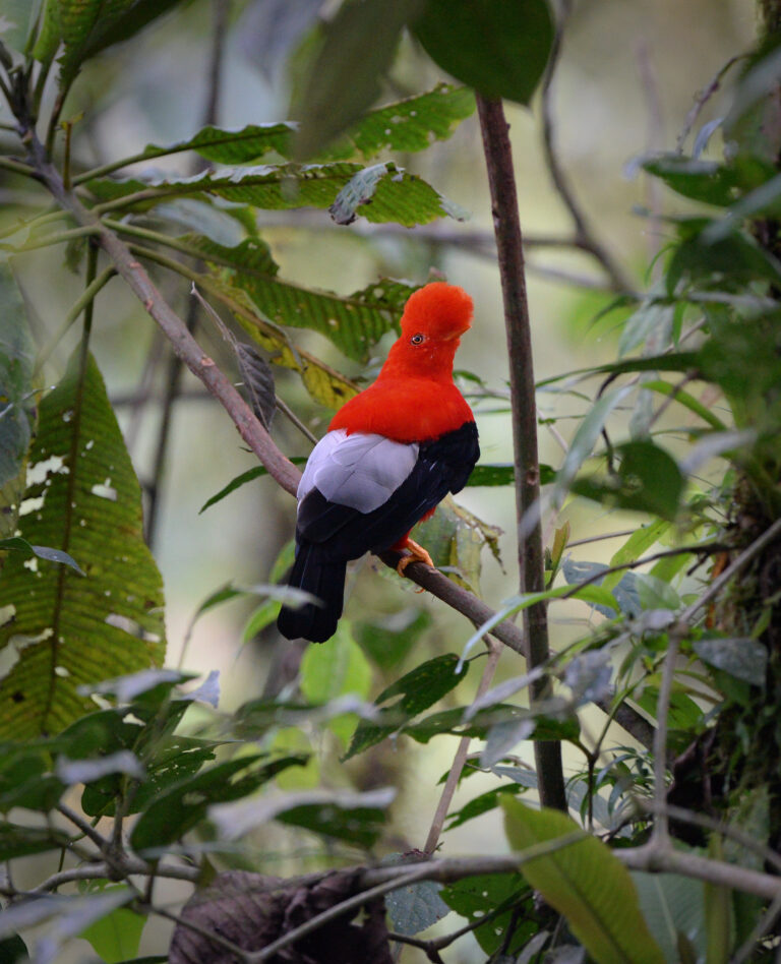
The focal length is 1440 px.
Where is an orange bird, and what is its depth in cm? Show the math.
Location: (383, 462)
Edge pixels: (292, 639), (463, 291)
Size in pixels = sqrt((463 - 292)**2 + (639 - 291)**2) = 388 px
Physical size ~ 35.5 cm
Distance = focal length * physical size / size in pixels = 1440 * 35.5 / 388 = 131.8 cm
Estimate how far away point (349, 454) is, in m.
1.286
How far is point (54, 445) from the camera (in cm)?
118.5
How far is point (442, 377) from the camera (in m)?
1.466
